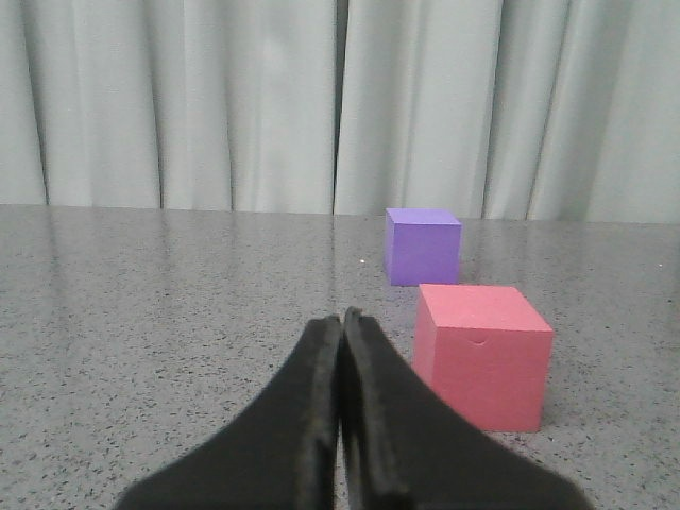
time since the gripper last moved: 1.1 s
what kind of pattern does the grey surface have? fine dark and light speckles
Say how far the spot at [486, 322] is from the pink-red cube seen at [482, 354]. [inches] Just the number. 0.6
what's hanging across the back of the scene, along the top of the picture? a pale curtain
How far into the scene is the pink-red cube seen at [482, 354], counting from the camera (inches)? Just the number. 10.5
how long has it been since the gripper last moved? it's been 1.1 s since the gripper last moved.
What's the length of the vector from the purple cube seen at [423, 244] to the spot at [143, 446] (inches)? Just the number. 11.3
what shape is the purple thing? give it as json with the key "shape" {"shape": "cube"}
